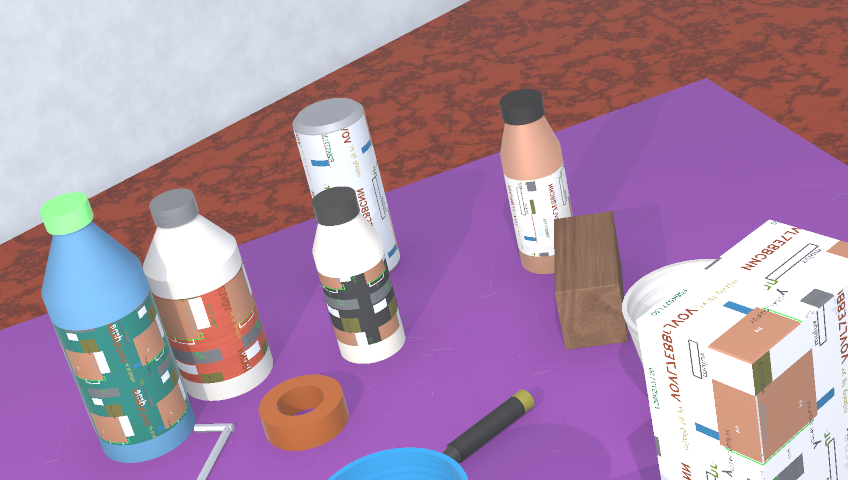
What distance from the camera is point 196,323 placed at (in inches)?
37.99

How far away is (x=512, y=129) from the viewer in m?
1.005

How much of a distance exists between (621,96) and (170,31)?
3.447 ft

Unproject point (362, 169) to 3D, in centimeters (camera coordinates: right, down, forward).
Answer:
(-4.4, -5.1, 104.7)

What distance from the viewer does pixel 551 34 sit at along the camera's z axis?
361.6 centimetres

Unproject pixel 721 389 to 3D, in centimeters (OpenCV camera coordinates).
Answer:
(13.6, 6.8, 66.2)

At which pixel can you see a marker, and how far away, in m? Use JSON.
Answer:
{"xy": [489, 426], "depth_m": 0.891}

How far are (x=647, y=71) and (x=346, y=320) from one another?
2.441 meters

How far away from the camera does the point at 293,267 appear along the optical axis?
1135mm

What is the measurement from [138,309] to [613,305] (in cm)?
30.5

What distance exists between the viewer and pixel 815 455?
696mm

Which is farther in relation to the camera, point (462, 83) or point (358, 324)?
point (462, 83)

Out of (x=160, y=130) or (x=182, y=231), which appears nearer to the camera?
(x=182, y=231)

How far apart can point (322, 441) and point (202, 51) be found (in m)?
2.609

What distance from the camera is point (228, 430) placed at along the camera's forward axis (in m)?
0.957

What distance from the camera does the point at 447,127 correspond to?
3.277 m

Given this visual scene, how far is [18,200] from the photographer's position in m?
3.227

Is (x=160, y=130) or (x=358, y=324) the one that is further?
(x=160, y=130)
